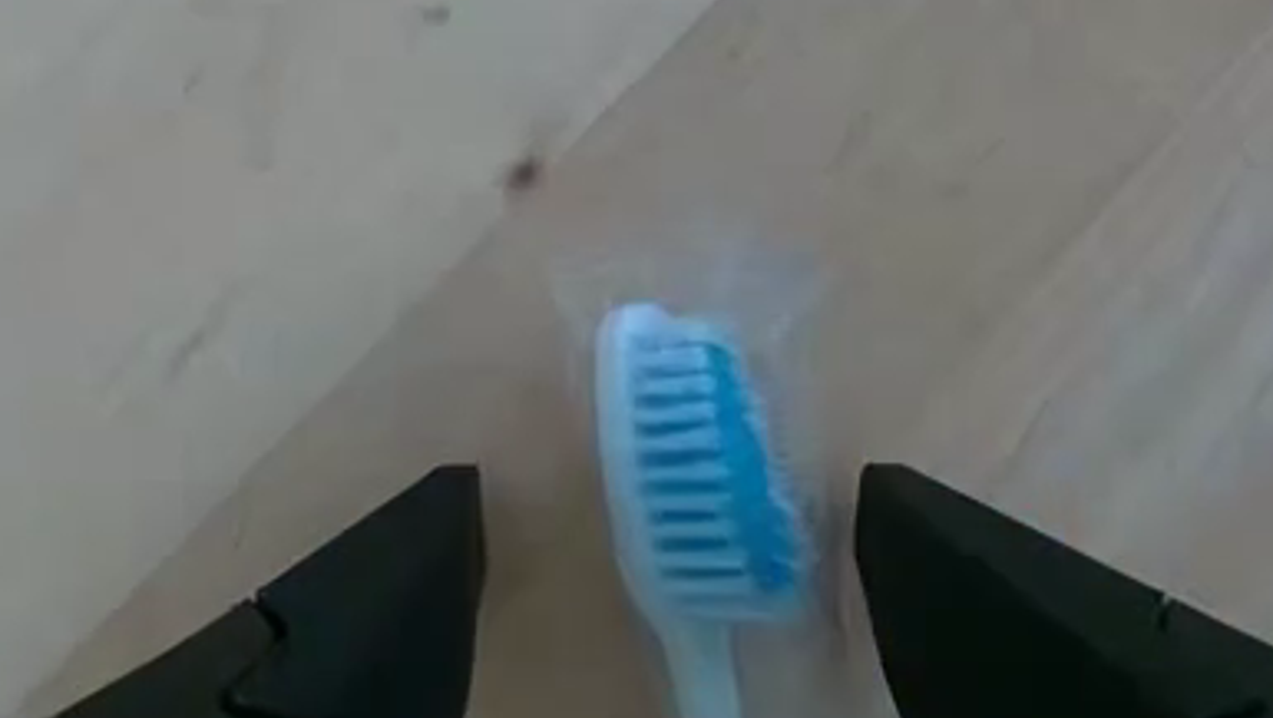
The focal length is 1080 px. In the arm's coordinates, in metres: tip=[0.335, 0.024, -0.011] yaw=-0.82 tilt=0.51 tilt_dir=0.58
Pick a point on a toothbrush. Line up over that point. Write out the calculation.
Toothbrush: pixel (699, 488)
Where the gripper would land: (663, 502)
Gap right in the picture ≈ 0.001 m
Gap up in the picture ≈ 0.001 m
Picture right, in the arm's axes = (cos(yaw), sin(yaw)) = (cos(-0.82), sin(-0.82)) = (0.682, -0.731)
Picture up, in the arm's axes = (-sin(yaw), cos(yaw)) = (0.731, 0.682)
Move = gap right × picture right + gap up × picture up = 0.001 × (0.682, -0.731) + 0.001 × (0.731, 0.682) = (0.001, 0.000) m
Target = tip + move = (0.335, 0.024) + (0.001, 0.000) = (0.336, 0.024) m
Distance to move = √(0.001² + 0.000²) = 0.001 m
Lined up before moving (within 0.02 m)? 0.001 < 0.02, so yes
